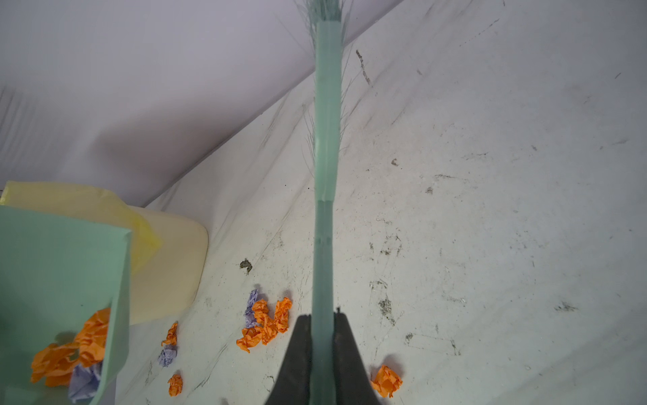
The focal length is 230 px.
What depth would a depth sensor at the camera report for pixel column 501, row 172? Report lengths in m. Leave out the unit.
0.237
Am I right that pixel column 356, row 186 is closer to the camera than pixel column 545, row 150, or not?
Nope.
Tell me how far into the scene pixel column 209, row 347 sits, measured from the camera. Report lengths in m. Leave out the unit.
0.422
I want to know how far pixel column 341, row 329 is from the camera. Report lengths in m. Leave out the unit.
0.080
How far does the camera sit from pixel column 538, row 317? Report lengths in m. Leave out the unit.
0.202
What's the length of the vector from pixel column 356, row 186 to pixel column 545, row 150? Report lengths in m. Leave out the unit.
0.200
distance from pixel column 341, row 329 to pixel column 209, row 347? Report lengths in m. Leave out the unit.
0.458
